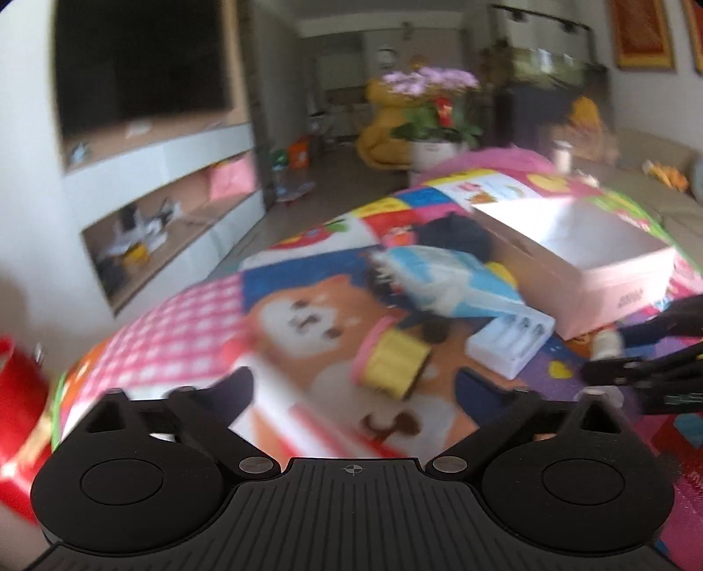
The estimated depth of the surface at (109, 493) from the camera is 0.04 metres.
The surface at (335, 52) is at a depth of 4.47 metres.
Out of the surface at (336, 59) and the surface at (491, 244), the one further from the camera is the surface at (336, 59).
Taking the surface at (463, 285) as the reference, the surface at (333, 281) is farther away by 0.13 metres.
From the look of it, the surface at (190, 374) is 0.26 metres from the camera.
Measured point to point, the surface at (335, 52) and the surface at (190, 374) are 5.85 metres apart.
